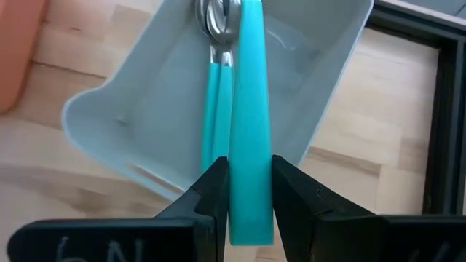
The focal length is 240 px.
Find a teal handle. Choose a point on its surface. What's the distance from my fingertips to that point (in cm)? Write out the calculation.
Where the fingertips would meet: at (255, 169), depth ≈ 10.9 cm
Teal handle: at (251, 213), depth ≈ 9.4 cm
Forward = object depth - fingertip depth = 9.4 - 10.9 = -1.5 cm
Right of the fingertips ≈ -0.3 cm
Down from the fingertips ≈ 1.5 cm
Total distance = sqrt(forward^2 + right^2 + down^2) = sqrt((-1.5)^2 + (-0.3)^2 + 1.5^2) = 2.1 cm
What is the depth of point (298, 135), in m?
0.176
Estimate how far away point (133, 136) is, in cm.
22.1
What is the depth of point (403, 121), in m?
0.240
